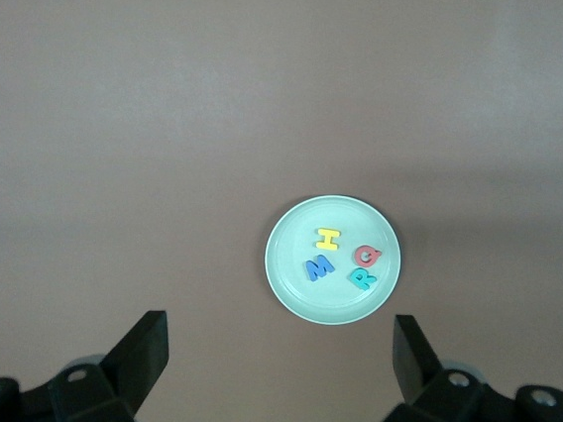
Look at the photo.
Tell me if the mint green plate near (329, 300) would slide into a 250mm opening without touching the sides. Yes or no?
yes
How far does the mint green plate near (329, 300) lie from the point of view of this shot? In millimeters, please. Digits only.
594
